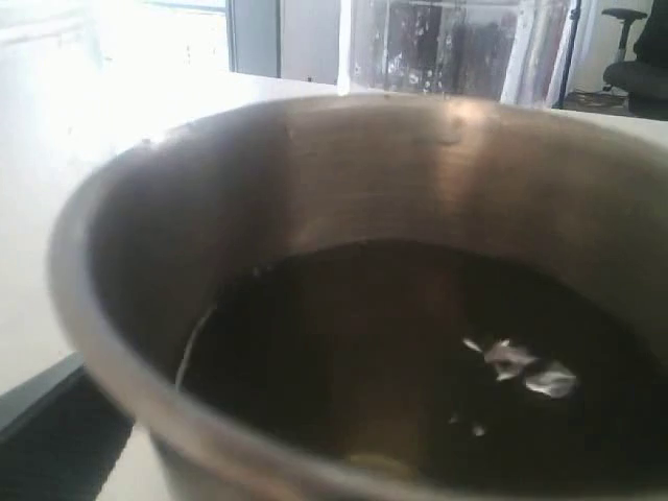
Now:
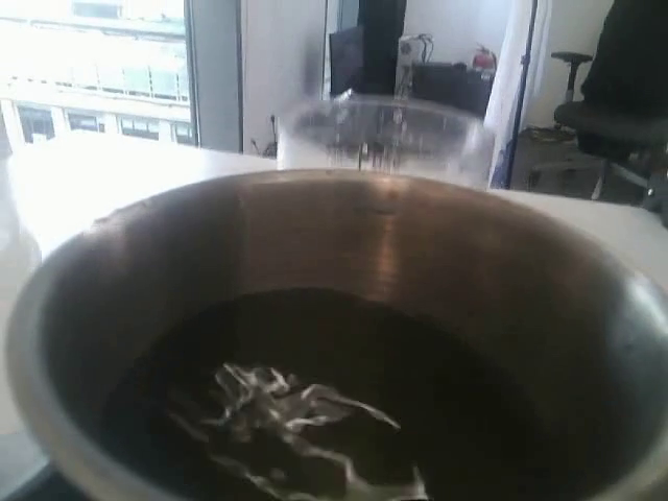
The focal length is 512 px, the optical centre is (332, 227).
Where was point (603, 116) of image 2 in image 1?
[657, 76]
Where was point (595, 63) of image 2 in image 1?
[650, 21]
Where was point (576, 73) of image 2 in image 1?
[629, 31]
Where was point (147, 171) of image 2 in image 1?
[190, 91]
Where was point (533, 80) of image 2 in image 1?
[582, 41]
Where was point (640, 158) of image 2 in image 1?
out of view
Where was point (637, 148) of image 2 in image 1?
out of view
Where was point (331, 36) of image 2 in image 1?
out of view
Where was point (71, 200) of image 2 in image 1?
[117, 112]
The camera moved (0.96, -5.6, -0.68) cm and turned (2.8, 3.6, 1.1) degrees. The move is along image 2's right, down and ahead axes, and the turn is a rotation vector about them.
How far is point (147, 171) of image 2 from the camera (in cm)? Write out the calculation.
Same point in image 1: (190, 91)
Lens distortion: small
Without the rotation = (190, 91) rotated by (-2.8, -3.6, -1.1) degrees = (154, 118)
Disparity in y = 118 − 171 = -53 px
Pixels from centre = 118 − 227 = -109 px
Depth = (focal length × move down − pixels from centre × move ahead) / disparity = (512 × (-5.6) − (-109) × (-0.68)) / (-53) = (-2867.2 − 74.12) / (-53) = -2941.32 / (-53) = 55.5 cm
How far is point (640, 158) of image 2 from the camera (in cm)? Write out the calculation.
Same point in image 1: out of view, so can't triangulate
Depth by eye ≈ 227.3 cm
